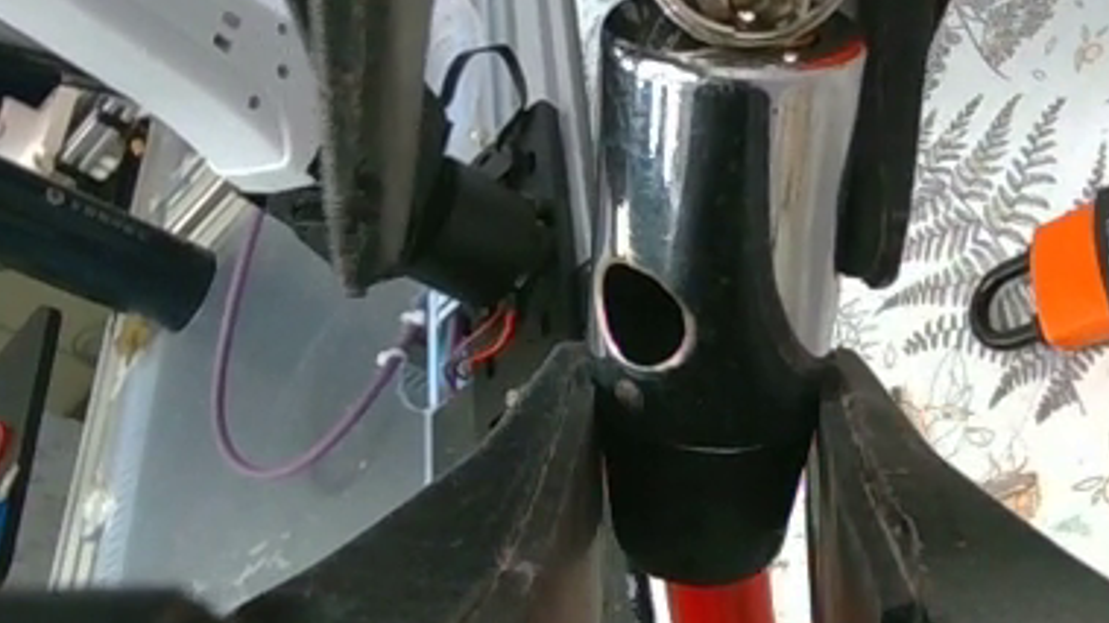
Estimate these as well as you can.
How wide is the cylinder at <721, 118> where the fingers would close on it, in mm? Just the number.
23

Estimate the camera's range to the cylinder at <721, 118>. Use mm. Just the number.
105

